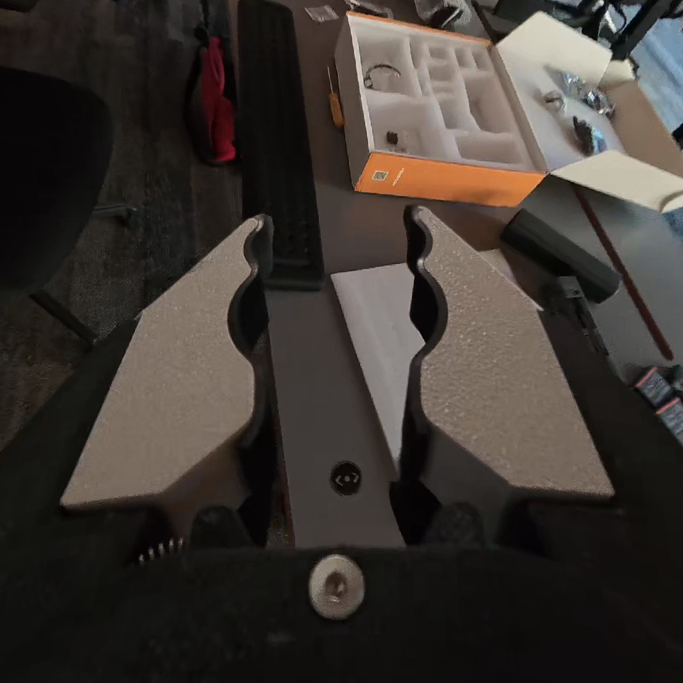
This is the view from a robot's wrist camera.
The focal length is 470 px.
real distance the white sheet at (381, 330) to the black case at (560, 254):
30.9 centimetres
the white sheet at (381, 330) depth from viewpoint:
60.6 centimetres
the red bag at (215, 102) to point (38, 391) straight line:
92.3 centimetres
